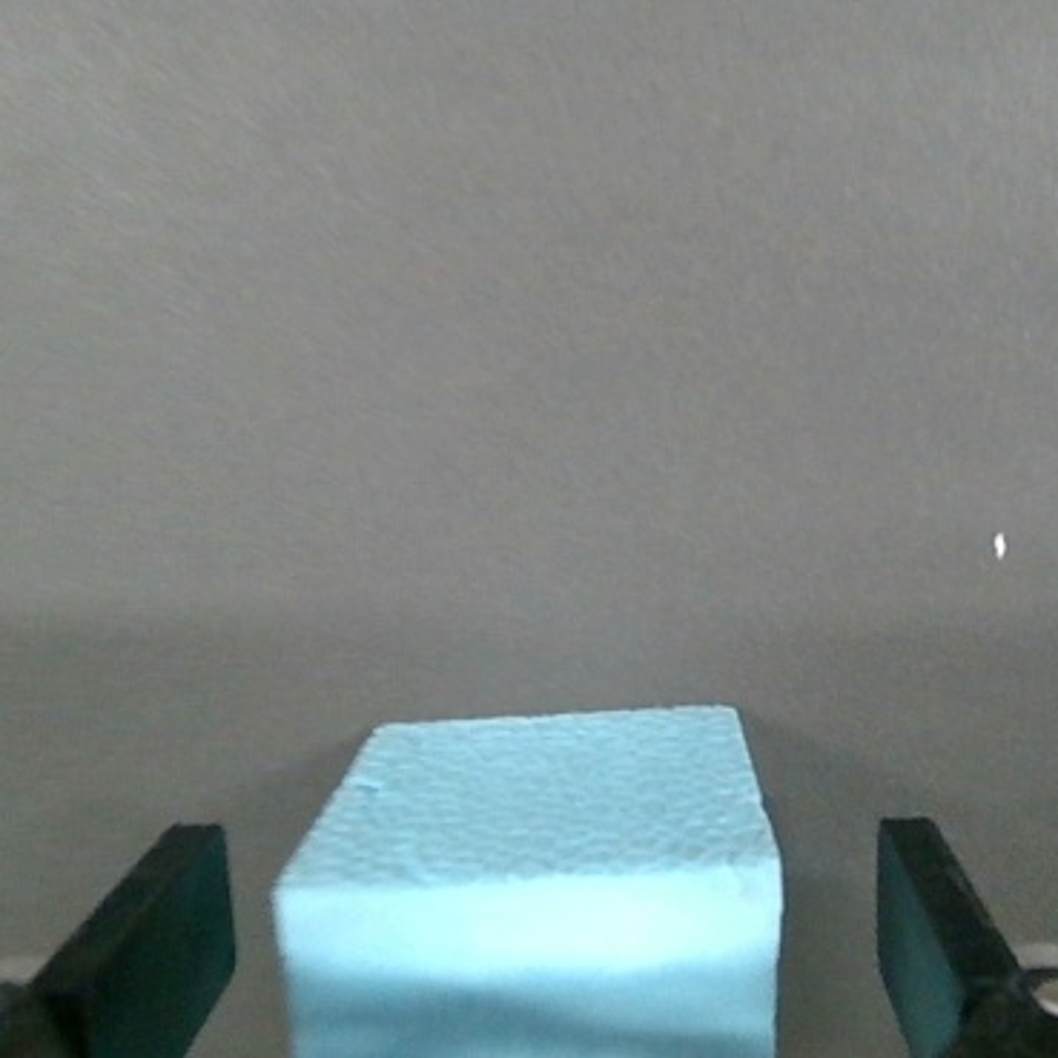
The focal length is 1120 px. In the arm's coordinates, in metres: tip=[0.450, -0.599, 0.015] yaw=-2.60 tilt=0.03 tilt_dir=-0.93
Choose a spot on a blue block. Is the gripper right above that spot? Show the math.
Blue block: at (534, 924)
Going straight down, the gripper lands at: (558, 894)
Error right in the image: about 0.001 m
Error up in the image: about 0.015 m, ignoring height (the point only appears below the landing spot because of the viewpoint)
Image right, in the arm's axes = (cos(yaw), sin(yaw)) = (cos(-2.60), sin(-2.60)) = (-0.857, -0.516)
Image up, in the arm's axes = (-sin(yaw), cos(yaw)) = (0.516, -0.857)
Move = error right * image right + error up * image up = 0.001 * (-0.857, -0.516) + 0.015 * (0.516, -0.857) = (0.007, -0.013) m
Target = tip + move = (0.450, -0.599) + (0.007, -0.013) = (0.457, -0.612) m
Length of the move = sqrt(0.007^2 + (-0.013)^2) = 0.015 m
Lined up (within 0.02 m)? 0.015 < 0.02, so yes
